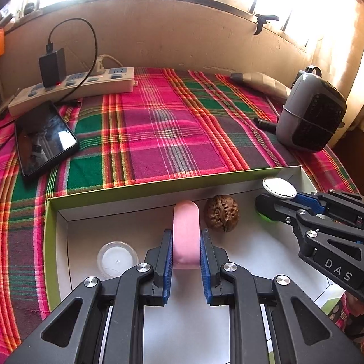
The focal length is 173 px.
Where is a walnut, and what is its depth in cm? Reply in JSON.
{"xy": [222, 213], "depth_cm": 12.4}
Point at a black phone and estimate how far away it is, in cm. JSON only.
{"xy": [44, 139], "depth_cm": 14.6}
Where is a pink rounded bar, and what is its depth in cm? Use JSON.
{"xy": [186, 235], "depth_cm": 10.9}
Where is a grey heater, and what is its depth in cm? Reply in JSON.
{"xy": [310, 115], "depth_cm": 18.0}
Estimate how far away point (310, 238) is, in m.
0.08
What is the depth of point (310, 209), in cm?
10.8
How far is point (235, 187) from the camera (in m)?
0.15
